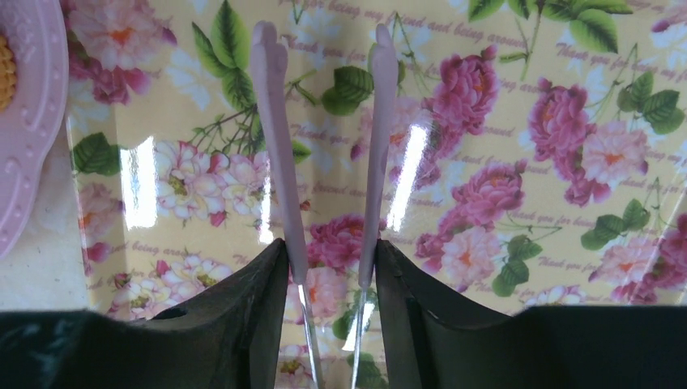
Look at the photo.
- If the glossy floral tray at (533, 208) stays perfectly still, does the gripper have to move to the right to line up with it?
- Yes.
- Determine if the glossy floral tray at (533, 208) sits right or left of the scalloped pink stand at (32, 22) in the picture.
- Right.
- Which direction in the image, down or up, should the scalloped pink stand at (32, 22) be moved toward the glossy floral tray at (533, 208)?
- Down.
